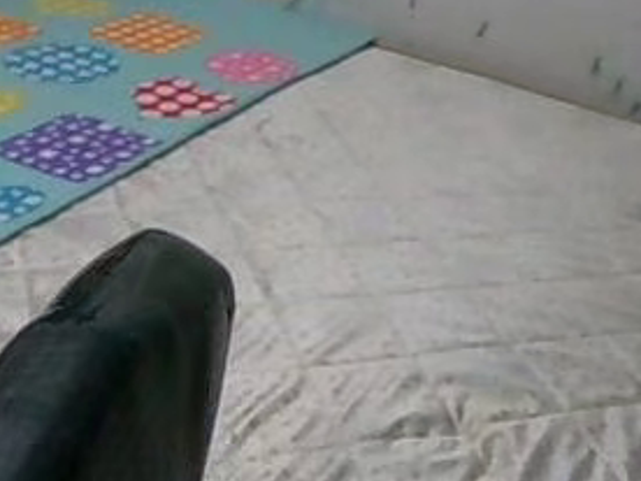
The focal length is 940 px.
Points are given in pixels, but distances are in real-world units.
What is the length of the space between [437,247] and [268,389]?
11.72 inches

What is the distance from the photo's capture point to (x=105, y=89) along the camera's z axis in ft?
4.091

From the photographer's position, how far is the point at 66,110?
118.3 cm

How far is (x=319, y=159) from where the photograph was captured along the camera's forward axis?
44.97 inches

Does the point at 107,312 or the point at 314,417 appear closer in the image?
the point at 107,312

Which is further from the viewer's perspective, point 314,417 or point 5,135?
point 5,135

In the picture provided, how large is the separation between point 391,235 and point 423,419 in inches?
11.50

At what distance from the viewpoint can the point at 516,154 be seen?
1.219 m

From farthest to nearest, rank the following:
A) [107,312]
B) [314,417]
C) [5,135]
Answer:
1. [5,135]
2. [314,417]
3. [107,312]

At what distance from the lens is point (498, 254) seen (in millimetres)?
988

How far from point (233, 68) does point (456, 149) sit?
13.62 inches

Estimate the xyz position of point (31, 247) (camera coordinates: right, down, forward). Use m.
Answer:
(-0.263, 0.007, 0.927)

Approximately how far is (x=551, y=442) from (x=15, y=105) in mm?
766

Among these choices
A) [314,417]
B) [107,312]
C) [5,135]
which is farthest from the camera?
[5,135]

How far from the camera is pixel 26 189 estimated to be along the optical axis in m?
1.013

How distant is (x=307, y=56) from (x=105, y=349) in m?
1.384

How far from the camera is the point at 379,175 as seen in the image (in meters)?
1.122

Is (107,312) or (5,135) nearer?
(107,312)

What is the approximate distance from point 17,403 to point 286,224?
932 millimetres

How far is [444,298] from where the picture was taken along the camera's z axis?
0.906 meters

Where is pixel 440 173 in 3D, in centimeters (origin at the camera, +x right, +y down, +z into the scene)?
(14.6, -8.1, 114.5)

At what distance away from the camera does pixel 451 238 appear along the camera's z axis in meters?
1.009

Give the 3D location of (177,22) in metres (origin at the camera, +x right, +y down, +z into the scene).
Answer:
(-0.211, -0.329, 1.482)
